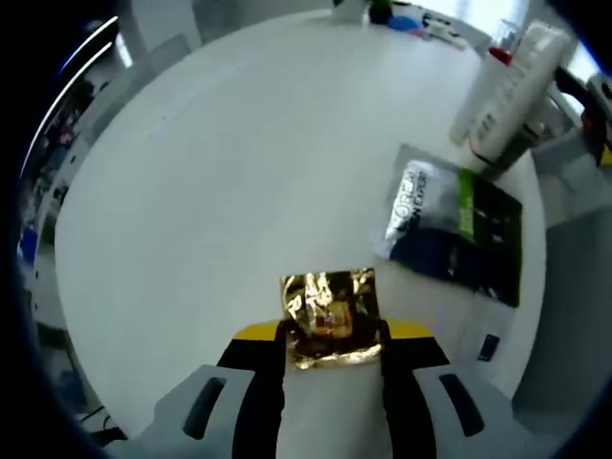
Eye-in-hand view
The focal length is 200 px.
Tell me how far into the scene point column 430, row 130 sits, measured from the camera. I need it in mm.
185 mm, roughly.
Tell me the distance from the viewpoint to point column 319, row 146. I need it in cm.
Roughly 17.4 cm.
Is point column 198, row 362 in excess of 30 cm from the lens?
no
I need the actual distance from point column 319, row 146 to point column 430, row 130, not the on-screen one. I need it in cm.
It's about 13.0 cm.
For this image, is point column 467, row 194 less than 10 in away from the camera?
yes
